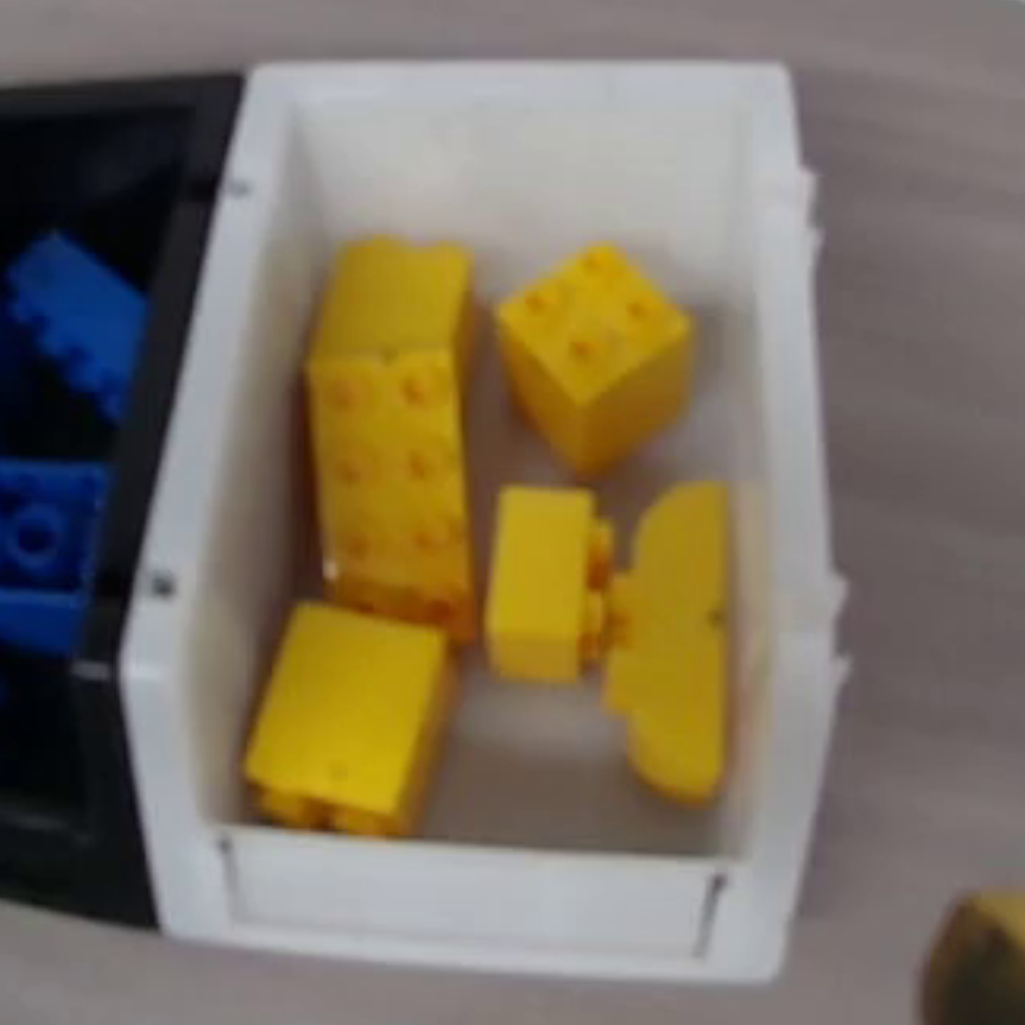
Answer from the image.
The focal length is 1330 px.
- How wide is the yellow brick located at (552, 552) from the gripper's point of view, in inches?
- 0.9 in.
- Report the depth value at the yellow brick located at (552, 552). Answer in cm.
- 27.0 cm.
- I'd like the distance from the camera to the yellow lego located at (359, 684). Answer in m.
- 0.260 m.
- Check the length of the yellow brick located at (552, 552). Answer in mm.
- 41 mm.
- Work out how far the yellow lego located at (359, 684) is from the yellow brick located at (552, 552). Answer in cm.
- 4.8 cm.
